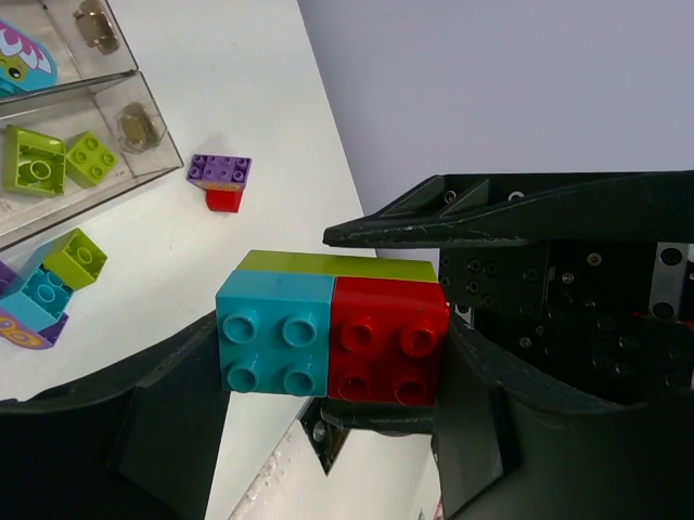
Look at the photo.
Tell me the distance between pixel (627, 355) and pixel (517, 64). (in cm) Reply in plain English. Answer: approx 56.4 cm
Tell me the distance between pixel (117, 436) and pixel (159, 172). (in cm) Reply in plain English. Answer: approx 32.3 cm
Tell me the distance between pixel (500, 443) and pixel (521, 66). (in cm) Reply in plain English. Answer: approx 65.2 cm
